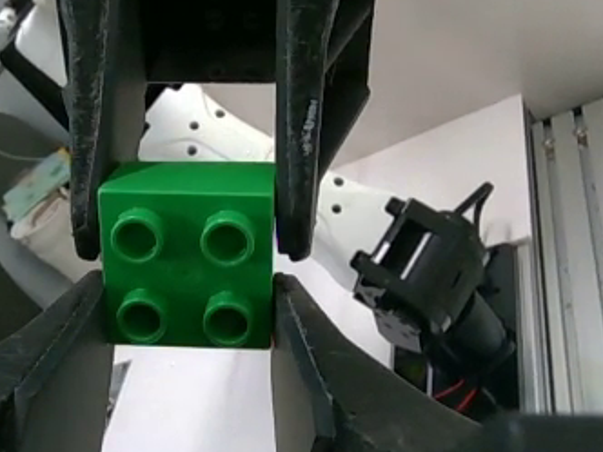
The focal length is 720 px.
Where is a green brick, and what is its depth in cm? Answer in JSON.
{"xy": [189, 247], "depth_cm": 13.2}
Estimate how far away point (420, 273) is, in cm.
46.6
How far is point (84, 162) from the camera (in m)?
0.135
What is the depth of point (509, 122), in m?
0.706
